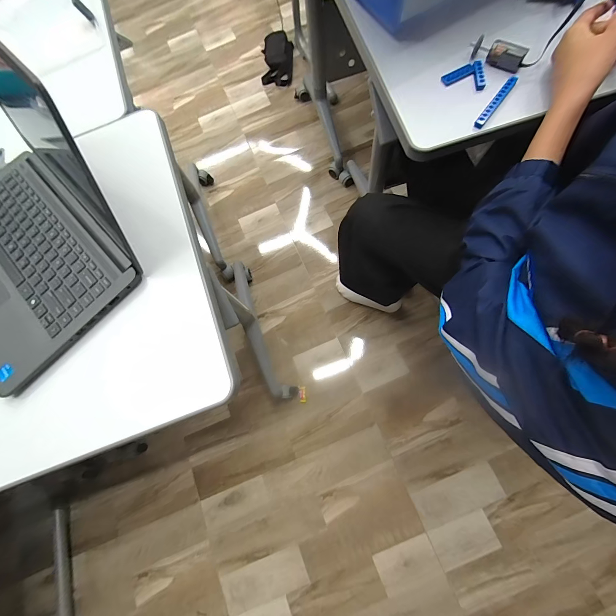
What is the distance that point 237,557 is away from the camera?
82.1cm

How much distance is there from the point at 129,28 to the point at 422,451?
225.1 centimetres

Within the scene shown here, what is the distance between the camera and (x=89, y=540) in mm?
864

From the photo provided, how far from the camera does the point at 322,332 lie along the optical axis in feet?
3.151

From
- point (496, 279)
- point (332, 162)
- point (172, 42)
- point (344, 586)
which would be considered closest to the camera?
point (496, 279)

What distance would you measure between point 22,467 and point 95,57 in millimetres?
692

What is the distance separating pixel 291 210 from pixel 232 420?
0.805 meters

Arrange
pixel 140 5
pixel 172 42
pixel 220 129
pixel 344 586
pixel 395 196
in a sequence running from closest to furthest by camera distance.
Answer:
1. pixel 395 196
2. pixel 344 586
3. pixel 220 129
4. pixel 172 42
5. pixel 140 5

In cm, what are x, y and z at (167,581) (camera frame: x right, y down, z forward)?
(-41.0, 79.7, 82.1)

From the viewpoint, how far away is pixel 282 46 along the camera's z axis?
128.6 centimetres

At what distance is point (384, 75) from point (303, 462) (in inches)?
37.28

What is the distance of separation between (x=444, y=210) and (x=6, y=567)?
63.98 inches

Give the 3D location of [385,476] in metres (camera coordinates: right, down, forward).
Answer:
(0.232, 0.503, 0.840)

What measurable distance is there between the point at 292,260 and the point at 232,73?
95.7cm

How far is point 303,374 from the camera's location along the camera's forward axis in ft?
3.062

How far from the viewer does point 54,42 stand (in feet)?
1.740

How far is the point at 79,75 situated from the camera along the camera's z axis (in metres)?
0.546

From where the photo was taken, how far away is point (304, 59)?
128.3cm

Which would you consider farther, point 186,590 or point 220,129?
point 220,129

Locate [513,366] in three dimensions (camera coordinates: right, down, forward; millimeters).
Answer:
(209, 59, 287)

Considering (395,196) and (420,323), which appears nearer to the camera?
(395,196)

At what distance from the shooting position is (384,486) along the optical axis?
837 millimetres

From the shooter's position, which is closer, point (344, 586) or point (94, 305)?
point (94, 305)
